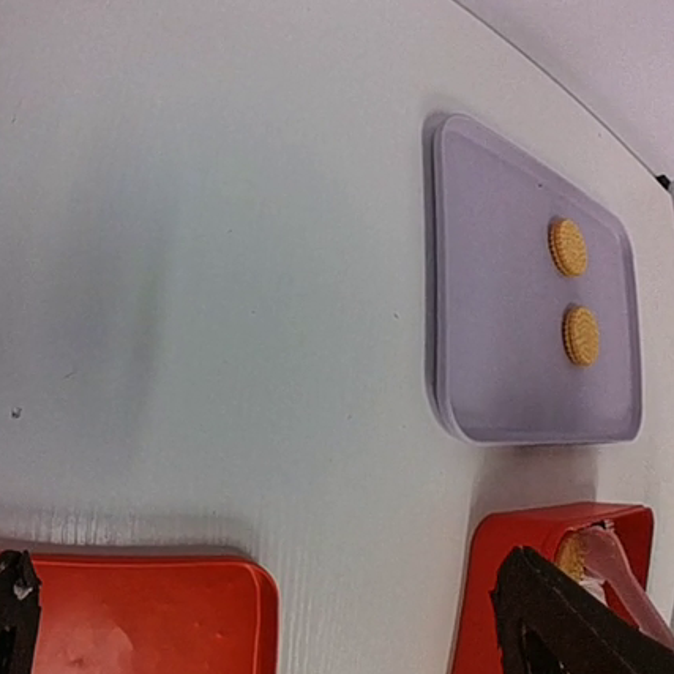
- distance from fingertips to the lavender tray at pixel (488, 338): 27.9 centimetres
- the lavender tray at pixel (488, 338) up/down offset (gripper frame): 6.8 centimetres down
